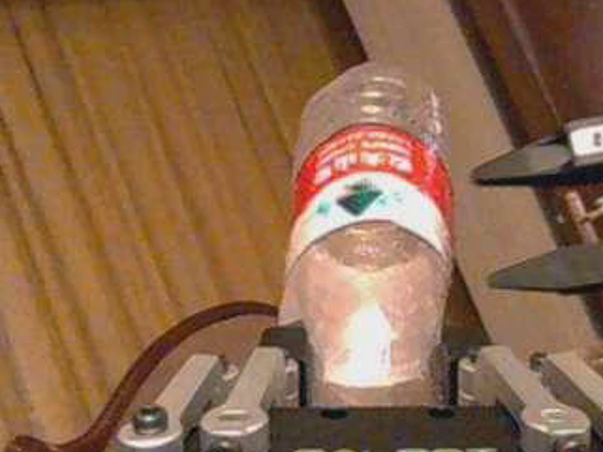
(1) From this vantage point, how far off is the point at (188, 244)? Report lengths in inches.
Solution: Approximately 101.0in.
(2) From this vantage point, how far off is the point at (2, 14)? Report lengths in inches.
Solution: Approximately 96.4in.
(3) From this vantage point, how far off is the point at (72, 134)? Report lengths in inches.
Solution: Approximately 96.5in.
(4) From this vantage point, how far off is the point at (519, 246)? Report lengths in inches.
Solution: Approximately 92.3in.
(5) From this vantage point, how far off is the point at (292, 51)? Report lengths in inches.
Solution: Approximately 119.4in.
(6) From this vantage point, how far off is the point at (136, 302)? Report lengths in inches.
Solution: Approximately 94.8in.
